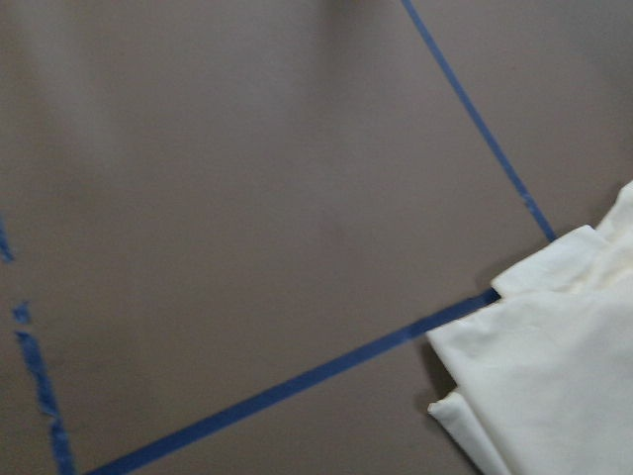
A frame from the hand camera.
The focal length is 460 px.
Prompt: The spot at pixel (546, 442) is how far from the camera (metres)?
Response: about 0.323 metres

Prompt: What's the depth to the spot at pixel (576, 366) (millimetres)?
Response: about 346 millimetres

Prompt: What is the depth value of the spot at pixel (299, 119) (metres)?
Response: about 0.407 metres

